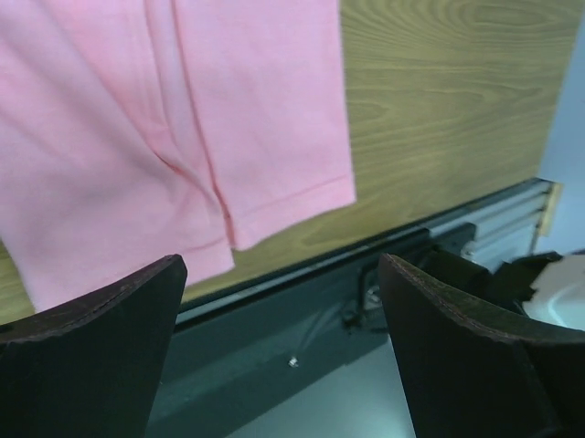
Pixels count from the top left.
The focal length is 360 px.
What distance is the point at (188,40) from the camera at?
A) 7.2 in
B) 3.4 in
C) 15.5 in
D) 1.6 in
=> A
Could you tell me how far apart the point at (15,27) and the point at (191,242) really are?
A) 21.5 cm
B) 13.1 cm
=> B
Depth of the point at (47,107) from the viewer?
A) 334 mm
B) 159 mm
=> B
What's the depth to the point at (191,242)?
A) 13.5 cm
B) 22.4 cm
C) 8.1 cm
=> B
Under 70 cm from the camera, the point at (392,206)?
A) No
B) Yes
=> B
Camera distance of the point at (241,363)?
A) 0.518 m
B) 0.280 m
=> B
